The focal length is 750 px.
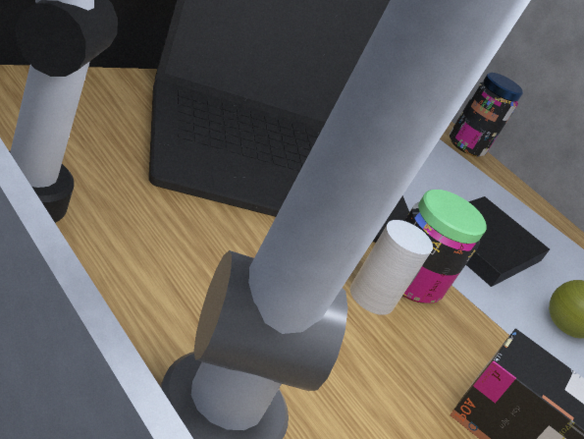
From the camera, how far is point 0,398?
0.524 meters

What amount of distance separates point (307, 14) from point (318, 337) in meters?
0.586

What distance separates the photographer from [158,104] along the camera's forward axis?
0.863 metres

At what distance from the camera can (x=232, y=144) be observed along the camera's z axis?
856 millimetres

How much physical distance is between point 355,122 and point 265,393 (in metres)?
0.210

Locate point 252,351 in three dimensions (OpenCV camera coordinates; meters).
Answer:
(-0.024, 0.080, 0.454)

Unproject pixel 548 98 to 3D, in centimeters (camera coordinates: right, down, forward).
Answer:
(47.3, -22.3, 138.2)

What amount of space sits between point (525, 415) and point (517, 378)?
33 millimetres

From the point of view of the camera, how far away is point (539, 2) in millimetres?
1373

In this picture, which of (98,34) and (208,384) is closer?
(208,384)

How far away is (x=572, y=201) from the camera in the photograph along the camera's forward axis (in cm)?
137.1

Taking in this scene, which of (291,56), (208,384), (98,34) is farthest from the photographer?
(291,56)

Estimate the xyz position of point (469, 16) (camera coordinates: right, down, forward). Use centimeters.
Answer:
(7.6, -8.7, 32.0)

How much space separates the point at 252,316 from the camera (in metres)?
0.449

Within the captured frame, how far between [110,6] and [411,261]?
1.139ft

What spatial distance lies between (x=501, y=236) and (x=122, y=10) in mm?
594

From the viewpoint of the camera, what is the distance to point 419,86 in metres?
0.343

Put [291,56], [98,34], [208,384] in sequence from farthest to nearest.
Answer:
[291,56], [98,34], [208,384]

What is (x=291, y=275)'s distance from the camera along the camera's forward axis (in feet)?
1.395

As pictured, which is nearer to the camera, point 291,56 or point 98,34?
point 98,34

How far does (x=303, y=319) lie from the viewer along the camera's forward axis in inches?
17.63

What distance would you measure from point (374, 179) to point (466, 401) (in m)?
0.342
